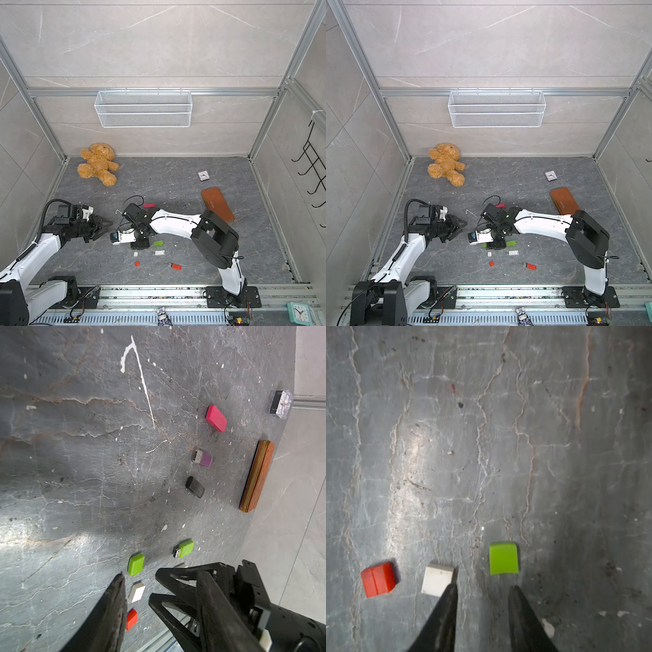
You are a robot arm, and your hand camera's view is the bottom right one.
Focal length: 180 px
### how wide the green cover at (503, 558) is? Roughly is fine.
Roughly 2cm.

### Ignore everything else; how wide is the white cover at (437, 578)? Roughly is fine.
Roughly 2cm.

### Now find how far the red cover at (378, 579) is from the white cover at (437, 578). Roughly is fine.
Roughly 4cm.

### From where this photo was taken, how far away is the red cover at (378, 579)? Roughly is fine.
Roughly 12cm.

